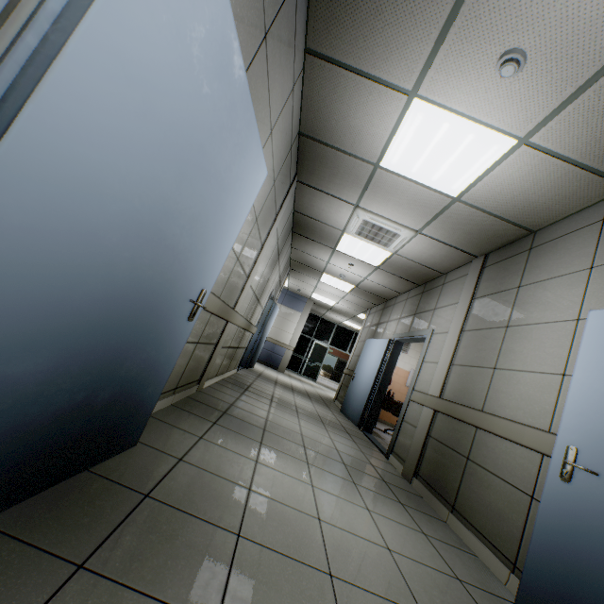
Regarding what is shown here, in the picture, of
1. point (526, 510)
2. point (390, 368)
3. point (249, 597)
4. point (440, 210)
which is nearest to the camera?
point (249, 597)

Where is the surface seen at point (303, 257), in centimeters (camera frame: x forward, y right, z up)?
(786, 4, 117)

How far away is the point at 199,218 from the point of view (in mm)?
1550

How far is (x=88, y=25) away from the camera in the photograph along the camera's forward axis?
724mm

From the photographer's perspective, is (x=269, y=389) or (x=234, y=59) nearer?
(x=234, y=59)

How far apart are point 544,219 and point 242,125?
3.37 meters

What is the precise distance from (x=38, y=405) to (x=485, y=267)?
4.83 meters

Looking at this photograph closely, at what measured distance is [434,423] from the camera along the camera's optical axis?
3.90 m

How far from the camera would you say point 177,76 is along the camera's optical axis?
3.44 ft

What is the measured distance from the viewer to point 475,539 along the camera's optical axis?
2.58 metres

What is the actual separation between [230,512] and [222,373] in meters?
3.86

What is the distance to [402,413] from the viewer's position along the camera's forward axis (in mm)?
4805

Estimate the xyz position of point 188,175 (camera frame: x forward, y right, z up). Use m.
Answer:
(1.32, -0.50, 0.55)

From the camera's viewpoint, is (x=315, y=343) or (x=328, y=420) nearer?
(x=328, y=420)

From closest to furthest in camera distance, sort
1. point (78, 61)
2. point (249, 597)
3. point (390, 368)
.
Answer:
point (78, 61), point (249, 597), point (390, 368)

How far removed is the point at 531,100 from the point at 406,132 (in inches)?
39.1

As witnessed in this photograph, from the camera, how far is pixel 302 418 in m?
5.02

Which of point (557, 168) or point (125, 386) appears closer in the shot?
point (125, 386)

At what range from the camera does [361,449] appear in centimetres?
460

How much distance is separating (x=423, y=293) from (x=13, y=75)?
6293mm

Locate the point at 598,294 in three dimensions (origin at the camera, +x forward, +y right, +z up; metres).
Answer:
(2.43, 2.39, 0.06)

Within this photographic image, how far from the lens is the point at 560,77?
79.4 inches

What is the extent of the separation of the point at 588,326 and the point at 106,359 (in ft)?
9.87
